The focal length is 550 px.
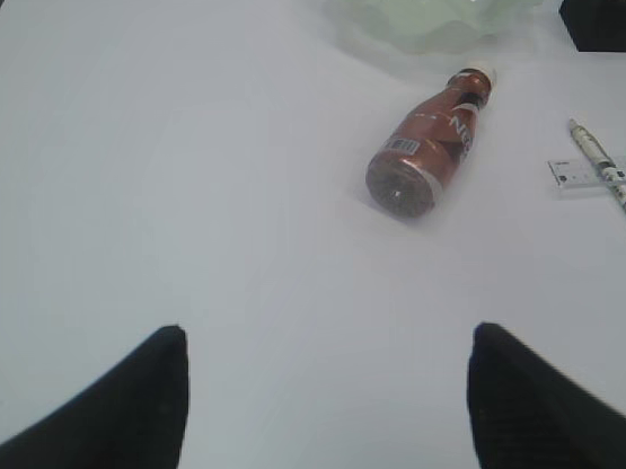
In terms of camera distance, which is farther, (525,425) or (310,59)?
(310,59)

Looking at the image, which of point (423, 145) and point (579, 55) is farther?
point (579, 55)

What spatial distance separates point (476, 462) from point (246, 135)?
30.0 cm

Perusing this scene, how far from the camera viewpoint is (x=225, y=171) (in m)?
0.445

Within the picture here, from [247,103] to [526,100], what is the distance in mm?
256

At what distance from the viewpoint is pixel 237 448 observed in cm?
32.4

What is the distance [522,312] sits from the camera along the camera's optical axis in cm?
38.2

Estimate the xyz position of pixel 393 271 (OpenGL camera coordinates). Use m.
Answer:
(0.057, -0.026, -0.396)

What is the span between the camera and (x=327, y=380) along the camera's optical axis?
34.9cm

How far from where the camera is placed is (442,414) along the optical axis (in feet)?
1.115

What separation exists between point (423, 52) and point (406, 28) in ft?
0.122

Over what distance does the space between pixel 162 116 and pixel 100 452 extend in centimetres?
43.3

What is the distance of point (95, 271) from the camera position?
0.387m

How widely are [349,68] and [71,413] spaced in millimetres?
485

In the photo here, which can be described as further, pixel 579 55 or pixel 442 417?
pixel 579 55

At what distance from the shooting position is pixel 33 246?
39.7cm

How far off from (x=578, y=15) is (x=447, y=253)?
1.068 ft

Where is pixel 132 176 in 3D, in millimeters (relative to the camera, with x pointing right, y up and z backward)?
(-142, 46, -438)

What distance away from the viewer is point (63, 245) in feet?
1.309

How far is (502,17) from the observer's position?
523 millimetres

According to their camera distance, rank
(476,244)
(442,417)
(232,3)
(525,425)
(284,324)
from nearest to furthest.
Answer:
(525,425)
(442,417)
(284,324)
(476,244)
(232,3)

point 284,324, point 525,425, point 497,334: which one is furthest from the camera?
point 284,324

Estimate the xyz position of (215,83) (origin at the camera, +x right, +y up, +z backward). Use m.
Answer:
(-0.089, 0.138, -0.507)
